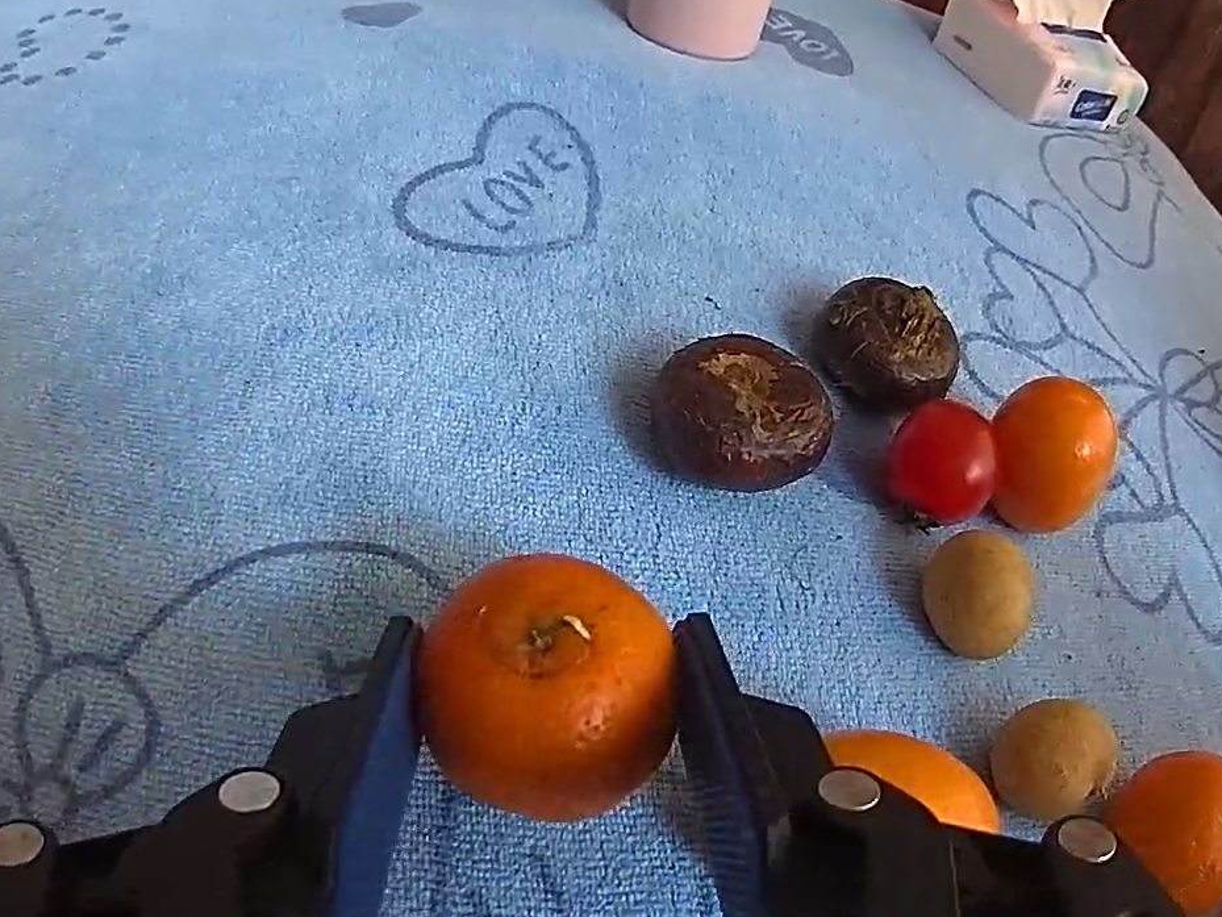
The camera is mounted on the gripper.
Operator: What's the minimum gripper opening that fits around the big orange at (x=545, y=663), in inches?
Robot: 1.4in.
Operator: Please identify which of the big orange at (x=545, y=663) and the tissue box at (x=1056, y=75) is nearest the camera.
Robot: The big orange.
